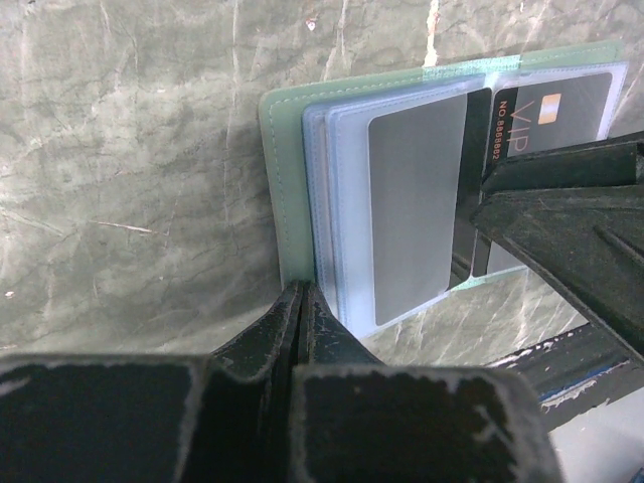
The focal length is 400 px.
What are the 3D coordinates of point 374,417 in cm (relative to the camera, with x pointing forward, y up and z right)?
(3.2, -1.4, 0.4)

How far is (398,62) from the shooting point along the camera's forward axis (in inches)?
5.16

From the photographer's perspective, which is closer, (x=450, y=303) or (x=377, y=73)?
(x=377, y=73)

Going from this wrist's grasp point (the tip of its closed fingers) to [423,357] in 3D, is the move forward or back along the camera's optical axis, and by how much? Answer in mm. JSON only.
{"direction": "forward", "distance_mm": 63}

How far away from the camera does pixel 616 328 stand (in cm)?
12.3

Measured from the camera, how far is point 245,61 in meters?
0.112

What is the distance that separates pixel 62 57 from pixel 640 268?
0.166 metres

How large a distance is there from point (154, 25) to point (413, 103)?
7.7 centimetres

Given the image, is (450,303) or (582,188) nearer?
(582,188)

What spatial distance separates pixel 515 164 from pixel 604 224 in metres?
0.042

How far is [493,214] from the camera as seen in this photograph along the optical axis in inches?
5.21

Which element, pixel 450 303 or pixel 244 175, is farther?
pixel 450 303

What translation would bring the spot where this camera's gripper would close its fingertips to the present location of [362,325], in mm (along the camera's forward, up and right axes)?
(9, -14, 15)

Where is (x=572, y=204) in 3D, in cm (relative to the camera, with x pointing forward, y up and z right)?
(11.7, 1.2, 7.5)

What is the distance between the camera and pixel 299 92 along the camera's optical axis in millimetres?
120

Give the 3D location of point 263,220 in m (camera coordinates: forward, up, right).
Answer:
(0.136, 0.008, -0.020)

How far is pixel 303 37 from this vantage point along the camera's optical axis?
0.115 m

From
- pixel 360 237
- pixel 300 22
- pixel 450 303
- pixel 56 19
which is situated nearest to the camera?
pixel 56 19

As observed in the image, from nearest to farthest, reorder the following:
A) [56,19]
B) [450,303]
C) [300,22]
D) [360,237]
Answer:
[56,19]
[300,22]
[360,237]
[450,303]

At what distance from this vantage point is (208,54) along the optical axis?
0.107 meters

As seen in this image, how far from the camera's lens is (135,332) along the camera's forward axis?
0.134 meters

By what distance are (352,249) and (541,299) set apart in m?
0.161

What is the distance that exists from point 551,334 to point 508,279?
0.277 feet

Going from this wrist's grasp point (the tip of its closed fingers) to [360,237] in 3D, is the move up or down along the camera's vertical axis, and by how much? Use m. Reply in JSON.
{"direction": "up", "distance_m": 0.021}

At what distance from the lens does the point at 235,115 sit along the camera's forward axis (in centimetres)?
11.7

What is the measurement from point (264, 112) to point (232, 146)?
14 mm

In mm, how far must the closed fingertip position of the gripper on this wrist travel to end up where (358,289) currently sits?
13
